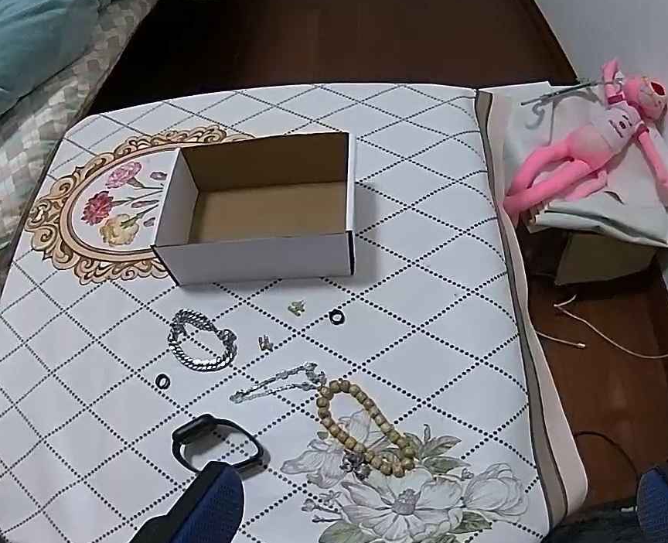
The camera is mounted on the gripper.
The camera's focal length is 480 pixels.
Find the depth of the spot at (565, 422). Answer in millimetres.
Answer: 385
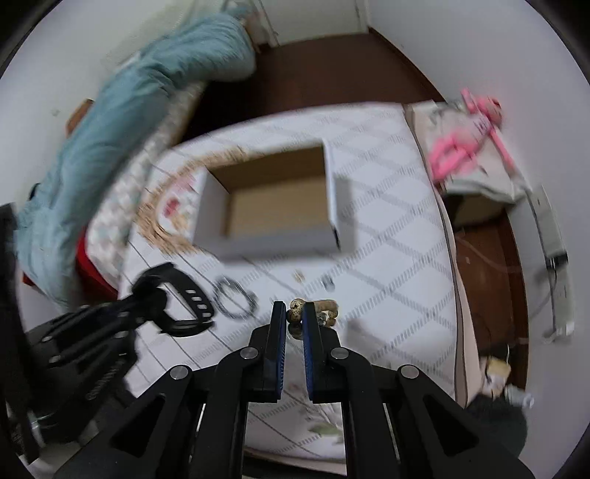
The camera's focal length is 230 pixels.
Find the depth of the spot at (420, 296). Answer in millimetres.
Answer: 233
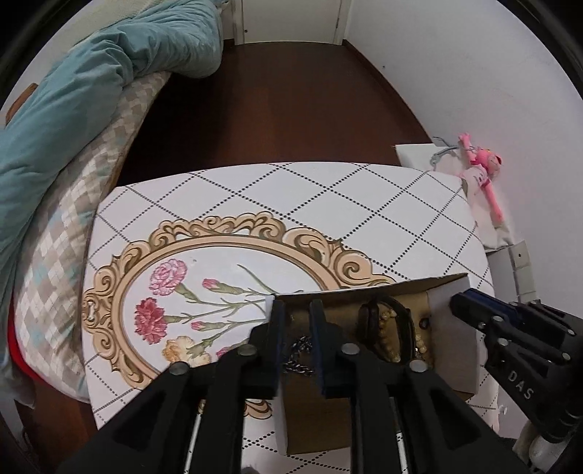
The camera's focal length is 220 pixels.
Find the depth of the spot at (359, 426). Answer in millimetres.
Answer: 43
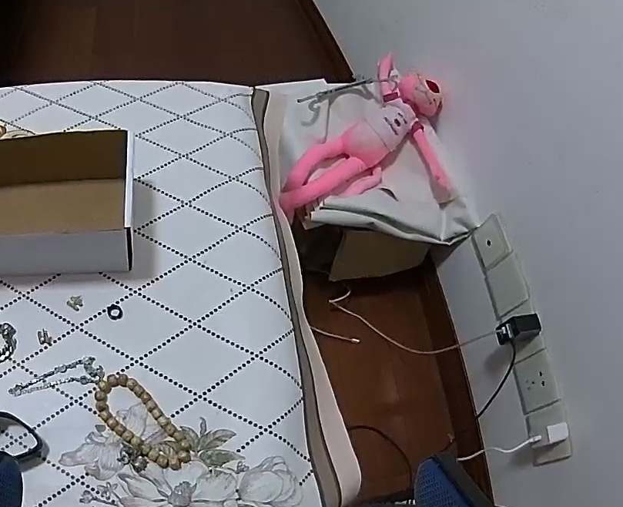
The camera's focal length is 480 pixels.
Find the depth of the spot at (494, 41). Answer in millimetres.
Answer: 757
